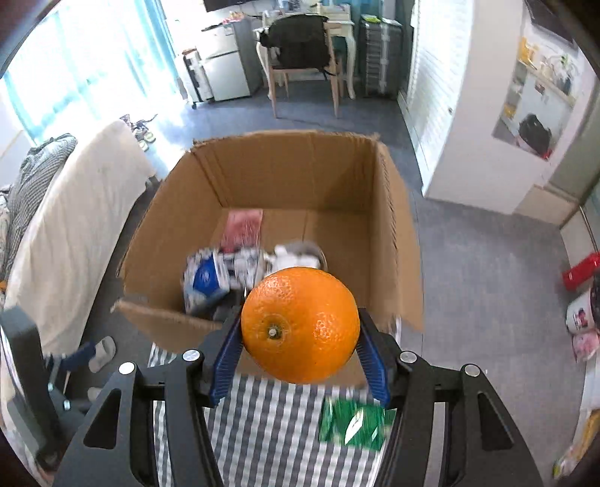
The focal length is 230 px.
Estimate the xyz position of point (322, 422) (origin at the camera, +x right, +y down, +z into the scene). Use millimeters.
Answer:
(31, 213, 230)

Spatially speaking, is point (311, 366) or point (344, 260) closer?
point (311, 366)

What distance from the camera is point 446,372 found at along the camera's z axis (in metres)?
0.07

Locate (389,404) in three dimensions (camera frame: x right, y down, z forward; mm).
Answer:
(32, 52, 62)

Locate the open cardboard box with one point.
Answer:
[393, 240]

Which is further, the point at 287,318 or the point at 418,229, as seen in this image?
the point at 418,229

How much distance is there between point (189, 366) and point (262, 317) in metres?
0.04

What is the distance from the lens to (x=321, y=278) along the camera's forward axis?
9.6 centimetres

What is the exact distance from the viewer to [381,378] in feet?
0.23

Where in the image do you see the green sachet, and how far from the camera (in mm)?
(352,425), 217 mm

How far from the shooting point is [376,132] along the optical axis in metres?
1.24

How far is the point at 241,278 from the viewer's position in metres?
0.30

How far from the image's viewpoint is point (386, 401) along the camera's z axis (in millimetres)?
63

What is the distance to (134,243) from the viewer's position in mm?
241

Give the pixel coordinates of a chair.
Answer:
[333, 67]

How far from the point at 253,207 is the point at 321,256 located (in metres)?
0.16

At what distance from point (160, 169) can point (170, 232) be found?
1.59m

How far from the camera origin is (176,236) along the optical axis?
0.33 metres

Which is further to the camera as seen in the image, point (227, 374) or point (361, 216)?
point (361, 216)

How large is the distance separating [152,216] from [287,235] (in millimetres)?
212
